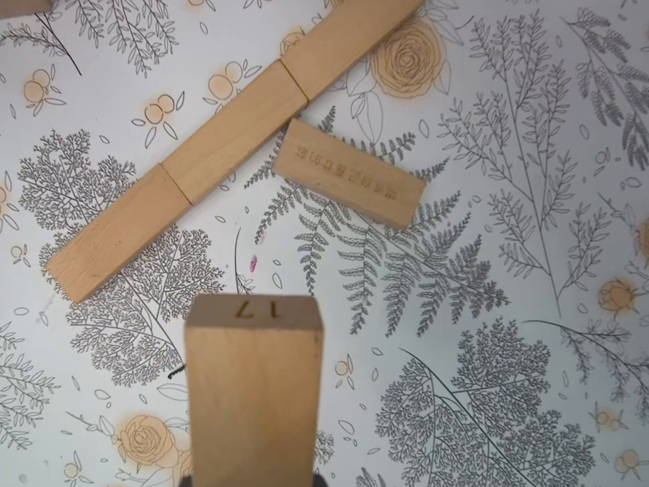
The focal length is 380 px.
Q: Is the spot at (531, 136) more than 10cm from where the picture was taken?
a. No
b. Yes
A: b. Yes
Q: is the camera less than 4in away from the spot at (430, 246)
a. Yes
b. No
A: b. No
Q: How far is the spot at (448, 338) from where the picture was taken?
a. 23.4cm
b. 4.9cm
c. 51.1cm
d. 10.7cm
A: a. 23.4cm
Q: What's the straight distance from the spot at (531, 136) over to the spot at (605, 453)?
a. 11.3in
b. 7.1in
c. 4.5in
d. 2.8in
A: b. 7.1in
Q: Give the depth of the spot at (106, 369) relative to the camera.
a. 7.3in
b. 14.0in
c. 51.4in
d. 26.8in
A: a. 7.3in
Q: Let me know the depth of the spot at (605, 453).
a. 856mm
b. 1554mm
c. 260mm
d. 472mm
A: c. 260mm
